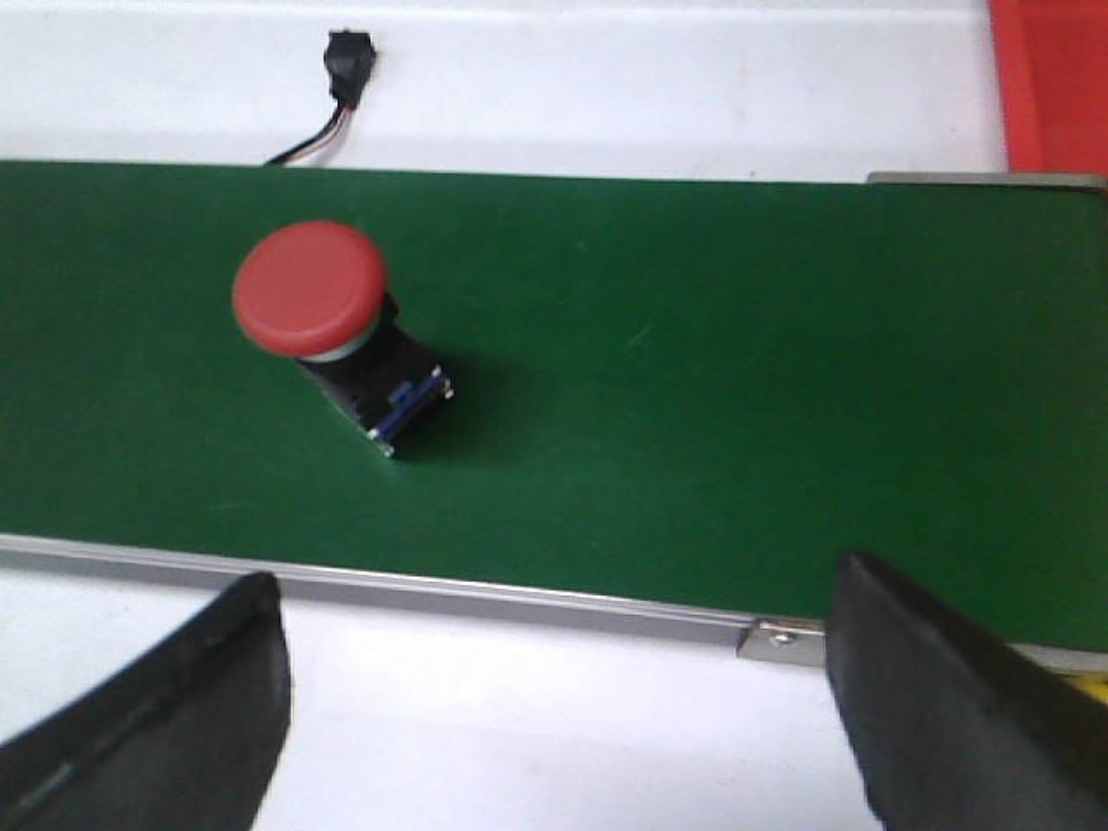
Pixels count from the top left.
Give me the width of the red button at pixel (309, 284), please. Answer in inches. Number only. 1.4
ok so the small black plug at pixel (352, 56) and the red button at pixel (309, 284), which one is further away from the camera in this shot small black plug
